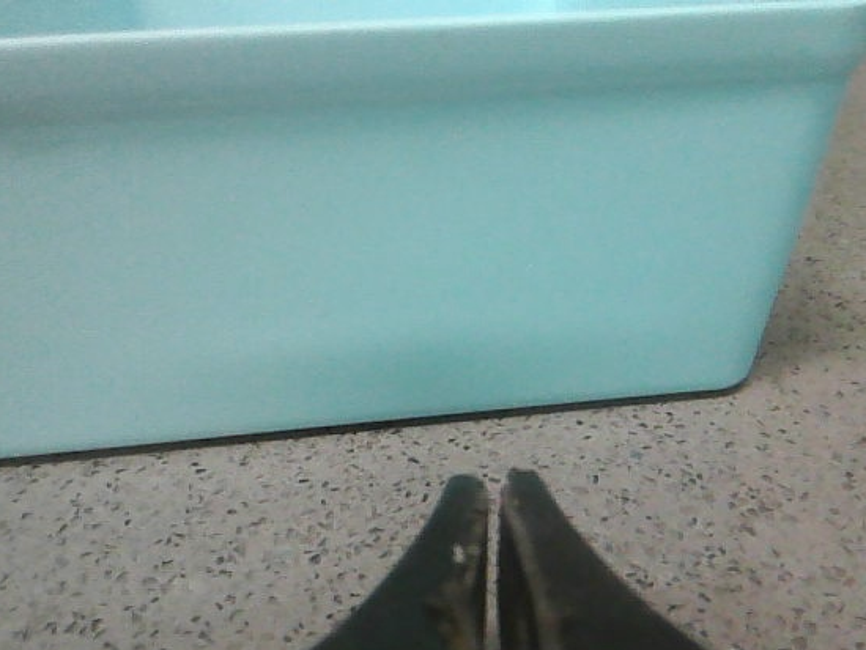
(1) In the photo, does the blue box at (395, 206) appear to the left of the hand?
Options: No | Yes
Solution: Yes
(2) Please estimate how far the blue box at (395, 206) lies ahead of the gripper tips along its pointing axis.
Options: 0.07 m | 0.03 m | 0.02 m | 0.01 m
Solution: 0.07 m
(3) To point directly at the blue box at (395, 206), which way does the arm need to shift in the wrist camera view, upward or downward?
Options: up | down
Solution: up
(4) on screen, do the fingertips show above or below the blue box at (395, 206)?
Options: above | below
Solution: below
